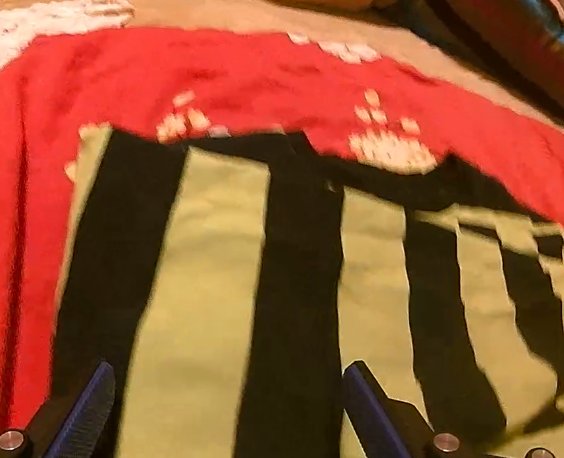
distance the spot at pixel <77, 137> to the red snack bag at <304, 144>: Not in the image.
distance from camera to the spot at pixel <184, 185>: 16.8 cm.
